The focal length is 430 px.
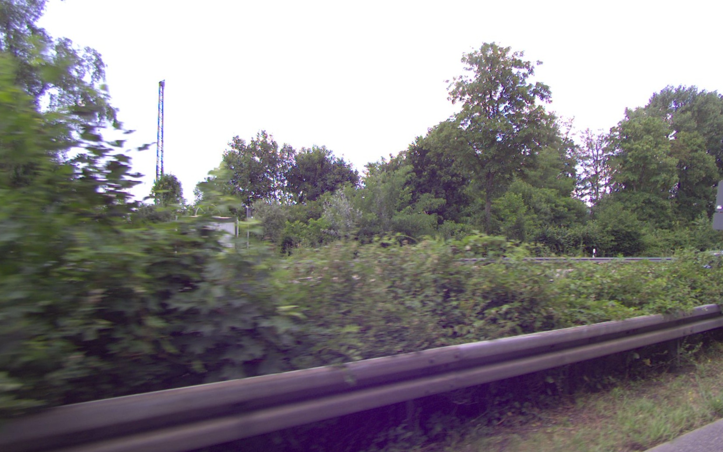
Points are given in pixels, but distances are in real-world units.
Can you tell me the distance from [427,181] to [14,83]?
130 ft

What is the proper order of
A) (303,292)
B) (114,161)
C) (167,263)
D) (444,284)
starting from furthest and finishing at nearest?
(444,284)
(303,292)
(167,263)
(114,161)

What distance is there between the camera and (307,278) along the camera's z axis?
3346mm

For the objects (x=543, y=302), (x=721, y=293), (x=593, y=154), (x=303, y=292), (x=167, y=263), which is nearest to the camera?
(x=167, y=263)

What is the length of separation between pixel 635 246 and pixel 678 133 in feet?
181

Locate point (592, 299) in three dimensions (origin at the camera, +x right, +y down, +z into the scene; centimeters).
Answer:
(233, 72, 430)

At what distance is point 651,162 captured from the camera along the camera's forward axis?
6390cm

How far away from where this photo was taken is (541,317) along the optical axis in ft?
12.1

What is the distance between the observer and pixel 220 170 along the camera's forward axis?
3.06m

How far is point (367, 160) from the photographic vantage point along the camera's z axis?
4909cm

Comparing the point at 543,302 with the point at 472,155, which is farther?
the point at 472,155

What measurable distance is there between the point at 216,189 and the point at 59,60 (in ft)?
3.42

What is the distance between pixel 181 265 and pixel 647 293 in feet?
16.0

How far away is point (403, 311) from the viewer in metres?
3.15

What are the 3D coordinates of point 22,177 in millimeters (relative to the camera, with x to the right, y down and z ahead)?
(-1773, -245, 2283)

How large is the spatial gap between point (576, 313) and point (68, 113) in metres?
4.18

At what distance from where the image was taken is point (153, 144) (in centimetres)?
4626

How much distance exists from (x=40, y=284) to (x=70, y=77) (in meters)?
1.05

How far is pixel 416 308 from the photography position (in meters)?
3.10

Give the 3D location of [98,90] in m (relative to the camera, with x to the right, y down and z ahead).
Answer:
(-1.56, -0.77, 2.59)

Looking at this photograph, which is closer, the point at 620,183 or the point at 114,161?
the point at 114,161

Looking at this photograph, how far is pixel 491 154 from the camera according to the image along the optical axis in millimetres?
26301

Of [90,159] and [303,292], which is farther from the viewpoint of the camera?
[303,292]
